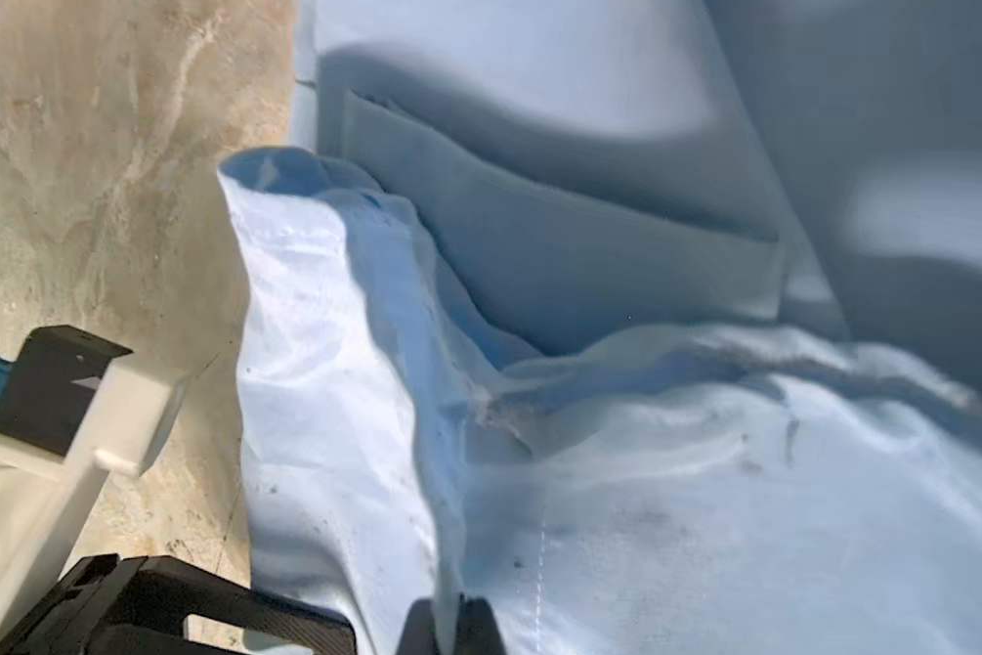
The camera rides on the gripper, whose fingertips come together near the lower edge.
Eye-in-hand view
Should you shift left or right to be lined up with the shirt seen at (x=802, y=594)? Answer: Right
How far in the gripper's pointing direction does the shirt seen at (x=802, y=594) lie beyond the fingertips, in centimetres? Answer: 1.7 centimetres
